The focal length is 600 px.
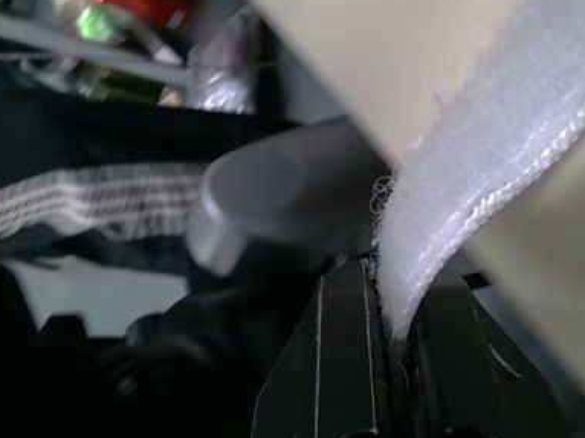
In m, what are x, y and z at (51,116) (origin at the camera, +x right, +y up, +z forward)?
(-0.217, 0.092, 0.560)

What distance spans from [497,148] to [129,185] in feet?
1.756

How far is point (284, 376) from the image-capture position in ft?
0.230

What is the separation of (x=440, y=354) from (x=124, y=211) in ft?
1.795

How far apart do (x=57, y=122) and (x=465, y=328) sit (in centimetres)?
55.1

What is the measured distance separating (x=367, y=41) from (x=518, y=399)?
0.107m

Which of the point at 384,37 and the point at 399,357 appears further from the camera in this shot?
the point at 384,37

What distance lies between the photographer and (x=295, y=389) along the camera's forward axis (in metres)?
0.068

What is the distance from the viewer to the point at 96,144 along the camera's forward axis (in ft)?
1.863

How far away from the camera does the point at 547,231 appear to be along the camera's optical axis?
4.30 inches

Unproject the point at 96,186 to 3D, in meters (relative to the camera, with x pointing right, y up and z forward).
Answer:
(-0.179, 0.029, 0.566)

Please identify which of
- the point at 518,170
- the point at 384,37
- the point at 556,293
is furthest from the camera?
the point at 384,37

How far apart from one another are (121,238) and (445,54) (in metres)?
0.516

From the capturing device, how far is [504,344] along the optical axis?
0.072 metres

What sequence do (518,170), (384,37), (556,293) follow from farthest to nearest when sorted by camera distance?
(384,37) → (556,293) → (518,170)

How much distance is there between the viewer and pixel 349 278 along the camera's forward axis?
8.3 centimetres

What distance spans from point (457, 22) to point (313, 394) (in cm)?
9.5

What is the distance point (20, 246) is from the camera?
0.614m

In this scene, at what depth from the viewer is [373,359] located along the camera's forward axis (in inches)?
2.71

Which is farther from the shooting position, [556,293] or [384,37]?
[384,37]

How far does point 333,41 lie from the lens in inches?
6.22

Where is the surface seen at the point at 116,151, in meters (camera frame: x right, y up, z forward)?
(-0.164, 0.063, 0.576)
